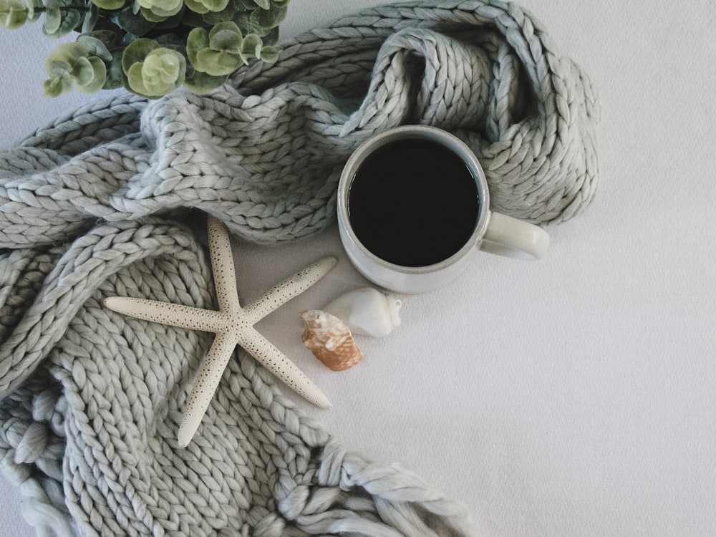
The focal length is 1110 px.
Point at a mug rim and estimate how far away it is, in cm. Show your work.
Position in the image: (444, 143)
Edges: (343, 167), (487, 215)
Size in pixels = sqrt((487 - 343)**2 + (215 - 167)**2) = 152 px
True size ~ 8.4 cm
Distance from the camera = focal length * true size / size in pixels = 1110 * 8.4 / 152 = 61.3 cm
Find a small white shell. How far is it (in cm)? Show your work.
Position in the image: (366, 311)
Edges: (324, 307), (399, 317)
Size in pixels = sqrt((399 - 324)**2 + (317 - 307)**2) = 76 px
True size ~ 4.6 cm
Distance from the camera = focal length * true size / size in pixels = 1110 * 4.6 / 76 = 67.2 cm
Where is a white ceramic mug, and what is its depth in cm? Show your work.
Position in the image: (452, 264)
Edges: (338, 188), (543, 253)
Size in pixels = sqrt((543 - 338)**2 + (253 - 188)**2) = 215 px
True size ~ 11.9 cm
Distance from the camera = focal length * true size / size in pixels = 1110 * 11.9 / 215 = 61.4 cm
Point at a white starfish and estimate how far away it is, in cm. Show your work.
Position in the image: (230, 327)
Edges: (105, 306), (335, 263)
Size in pixels = sqrt((335 - 105)**2 + (306 - 263)**2) = 234 px
True size ~ 14.0 cm
Distance from the camera = focal length * true size / size in pixels = 1110 * 14.0 / 234 = 66.4 cm
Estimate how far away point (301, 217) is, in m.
0.674
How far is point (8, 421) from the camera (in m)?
0.660
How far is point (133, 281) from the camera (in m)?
0.674
